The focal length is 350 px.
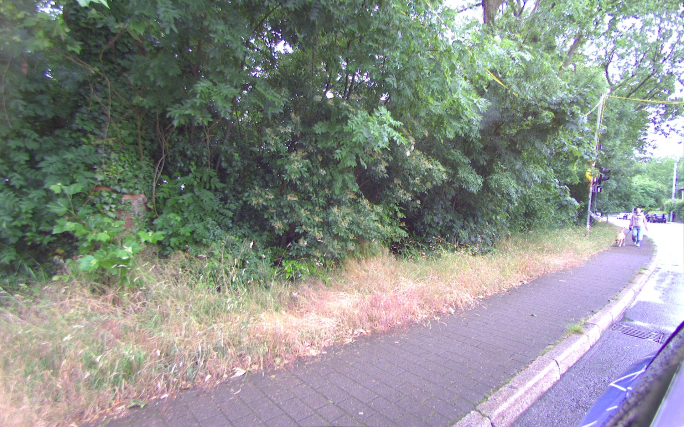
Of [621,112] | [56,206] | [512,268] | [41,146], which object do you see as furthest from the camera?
[621,112]

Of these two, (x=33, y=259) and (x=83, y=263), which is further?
(x=33, y=259)

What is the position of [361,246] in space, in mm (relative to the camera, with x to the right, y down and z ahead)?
(435, 628, 6293)

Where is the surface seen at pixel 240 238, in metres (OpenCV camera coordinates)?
(-1.31, 0.39, 4.80)

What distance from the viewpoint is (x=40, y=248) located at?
3713 millimetres

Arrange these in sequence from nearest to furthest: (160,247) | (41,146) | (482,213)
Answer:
(41,146) → (160,247) → (482,213)

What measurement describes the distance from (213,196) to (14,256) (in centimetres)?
203

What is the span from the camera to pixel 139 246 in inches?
137

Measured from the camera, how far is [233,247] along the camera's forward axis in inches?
174

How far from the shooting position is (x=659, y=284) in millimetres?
7313

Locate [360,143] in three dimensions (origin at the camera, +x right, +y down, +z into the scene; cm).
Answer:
(24, -67, 370)

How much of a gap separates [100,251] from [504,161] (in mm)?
7031

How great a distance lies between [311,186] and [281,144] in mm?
789

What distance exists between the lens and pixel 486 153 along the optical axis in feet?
25.6

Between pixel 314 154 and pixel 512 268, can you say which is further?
pixel 512 268

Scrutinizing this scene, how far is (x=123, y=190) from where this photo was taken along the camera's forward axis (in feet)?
12.9

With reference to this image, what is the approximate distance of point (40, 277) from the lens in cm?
358

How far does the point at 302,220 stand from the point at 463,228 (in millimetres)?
4522

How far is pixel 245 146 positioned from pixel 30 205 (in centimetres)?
229

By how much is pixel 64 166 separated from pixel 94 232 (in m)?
0.72

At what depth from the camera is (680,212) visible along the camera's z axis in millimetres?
59819

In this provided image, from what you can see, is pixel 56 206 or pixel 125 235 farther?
pixel 125 235

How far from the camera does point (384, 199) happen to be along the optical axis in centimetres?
638
